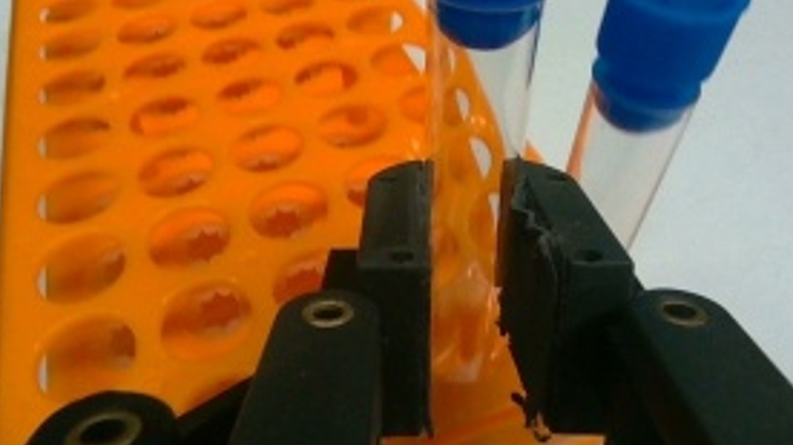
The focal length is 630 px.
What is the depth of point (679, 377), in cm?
6.2
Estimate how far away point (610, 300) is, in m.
0.075
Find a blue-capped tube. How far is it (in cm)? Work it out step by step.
Pixel: (676, 1)
Opposite edges: (592, 67), (688, 113)
Size in the image = sqrt((688 - 592)^2 + (113 - 67)^2) = 106 px
Real size: about 1.4 cm
Distance from the camera = focal length * real size / size in the image = 630 * 1.4 / 106 = 8.3 cm
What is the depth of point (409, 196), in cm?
9.1
